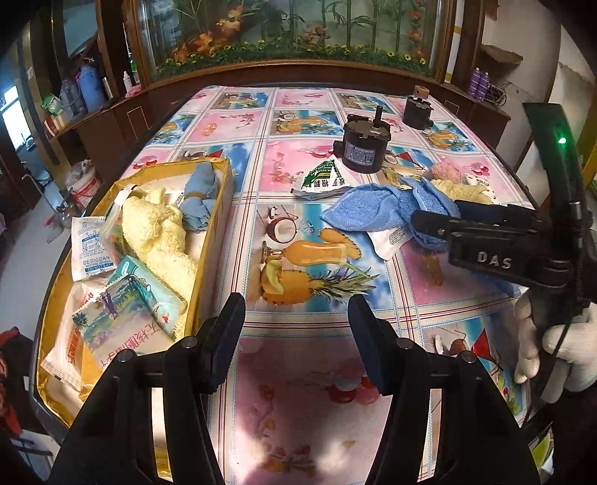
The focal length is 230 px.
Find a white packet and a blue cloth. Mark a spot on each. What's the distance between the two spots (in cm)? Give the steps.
White packet: pixel (389, 239), depth ~ 21.2 cm
Blue cloth: pixel (202, 198), depth ~ 22.2 cm
Gap across the image ~ 19.4 cm
Depth gap = 22.2 - 21.2 = 1.0 cm
Distance = sqrt(gap across the image**2 + depth gap**2) = sqrt(19.4**2 + 1.0**2) = 19.4 cm
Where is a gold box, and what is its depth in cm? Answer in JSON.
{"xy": [213, 239], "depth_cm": 17.9}
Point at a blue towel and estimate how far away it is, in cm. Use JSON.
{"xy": [372, 209], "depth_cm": 21.4}
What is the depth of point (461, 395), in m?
0.045
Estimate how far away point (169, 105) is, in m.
1.060
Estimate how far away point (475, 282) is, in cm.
18.9
